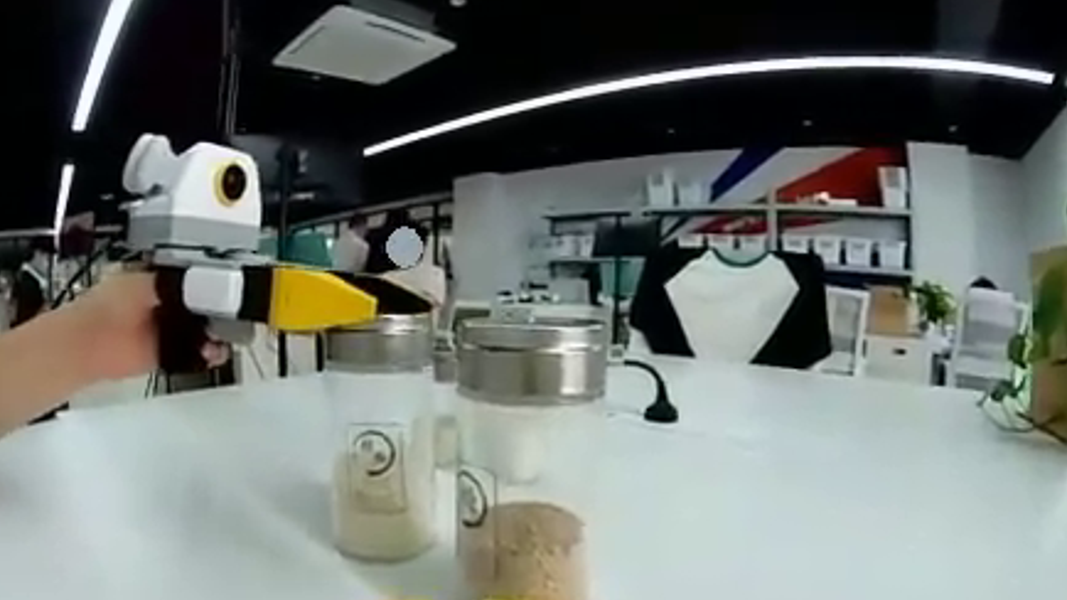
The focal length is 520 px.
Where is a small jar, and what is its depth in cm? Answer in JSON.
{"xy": [377, 362], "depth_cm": 21.5}
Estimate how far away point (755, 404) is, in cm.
60.0
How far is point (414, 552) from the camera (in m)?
0.24
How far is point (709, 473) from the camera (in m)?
0.37
